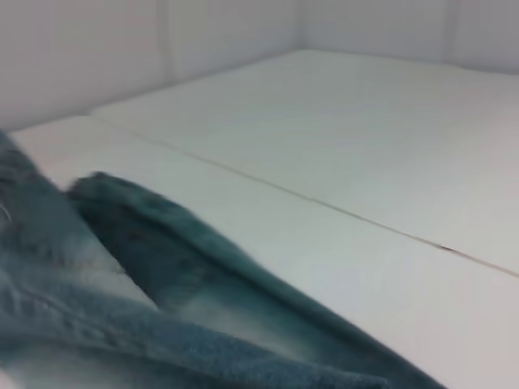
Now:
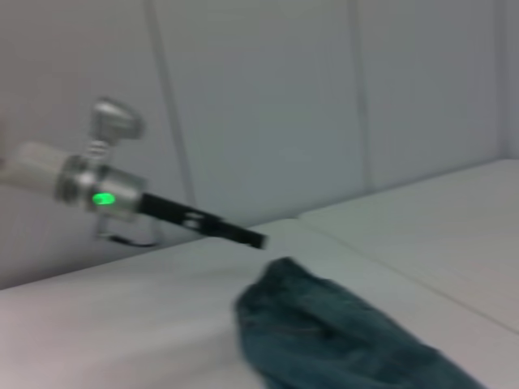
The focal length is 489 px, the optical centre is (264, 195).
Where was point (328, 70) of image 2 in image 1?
out of view
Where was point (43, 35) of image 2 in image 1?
out of view
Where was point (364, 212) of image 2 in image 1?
[161, 107]
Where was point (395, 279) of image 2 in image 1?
[187, 163]
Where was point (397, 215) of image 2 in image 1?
[195, 107]
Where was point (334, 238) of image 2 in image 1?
[127, 133]
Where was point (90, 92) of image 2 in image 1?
out of view
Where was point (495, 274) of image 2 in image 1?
[280, 149]
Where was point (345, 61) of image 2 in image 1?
out of view
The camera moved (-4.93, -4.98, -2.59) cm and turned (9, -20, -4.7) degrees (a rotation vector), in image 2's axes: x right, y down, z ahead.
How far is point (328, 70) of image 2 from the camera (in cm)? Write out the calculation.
Match in image 1: out of view, so can't triangulate
Depth by eye ≈ 86.8 cm
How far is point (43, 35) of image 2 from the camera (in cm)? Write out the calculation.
Match in image 1: out of view, so can't triangulate
Depth by eye ≈ 70.2 cm
